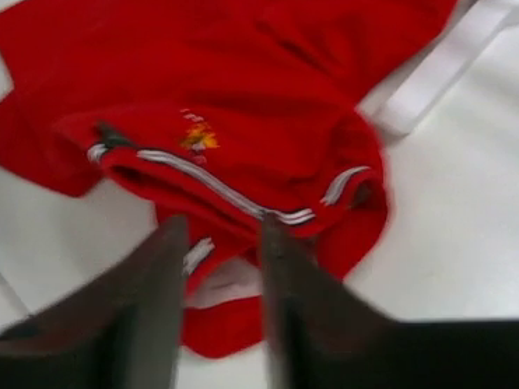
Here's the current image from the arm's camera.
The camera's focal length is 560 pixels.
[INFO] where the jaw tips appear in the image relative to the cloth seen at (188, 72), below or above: below
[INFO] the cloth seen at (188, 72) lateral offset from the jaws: 39mm to the left
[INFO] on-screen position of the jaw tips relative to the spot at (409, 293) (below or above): above
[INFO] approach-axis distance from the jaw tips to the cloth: 271mm
